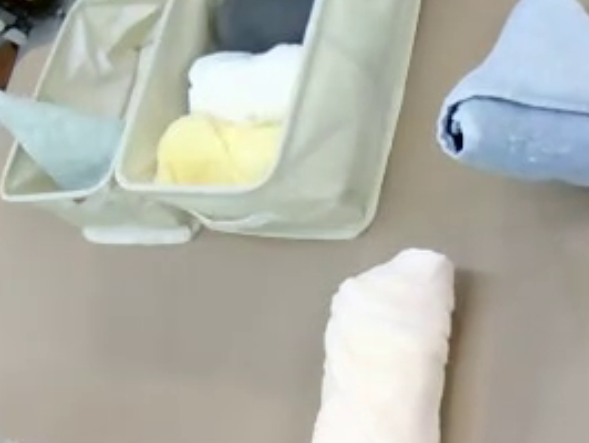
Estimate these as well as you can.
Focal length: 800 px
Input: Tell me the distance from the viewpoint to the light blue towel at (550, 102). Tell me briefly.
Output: The estimated depth of the light blue towel at (550, 102) from the camera is 0.499 meters.
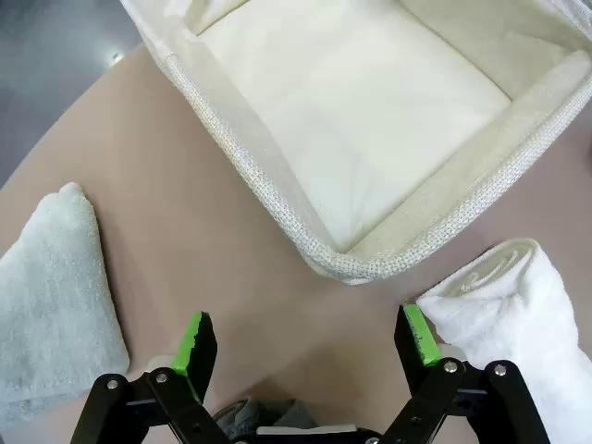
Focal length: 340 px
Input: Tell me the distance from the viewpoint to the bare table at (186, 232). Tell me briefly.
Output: The estimated depth of the bare table at (186, 232) from the camera is 0.265 meters.
